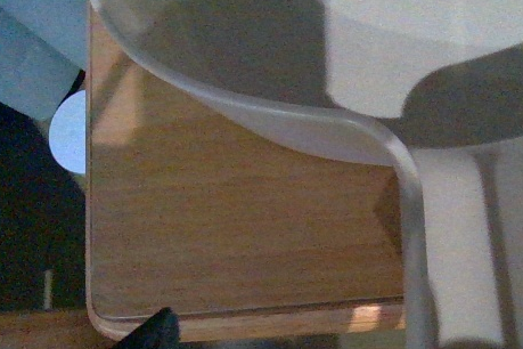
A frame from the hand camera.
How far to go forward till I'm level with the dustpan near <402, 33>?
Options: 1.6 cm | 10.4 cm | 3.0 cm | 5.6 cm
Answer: 10.4 cm
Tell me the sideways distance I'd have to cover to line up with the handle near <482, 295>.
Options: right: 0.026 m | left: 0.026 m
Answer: right: 0.026 m
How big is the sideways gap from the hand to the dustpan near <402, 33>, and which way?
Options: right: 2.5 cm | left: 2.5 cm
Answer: right: 2.5 cm
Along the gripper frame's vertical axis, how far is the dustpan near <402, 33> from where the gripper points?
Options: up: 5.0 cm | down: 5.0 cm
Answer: up: 5.0 cm
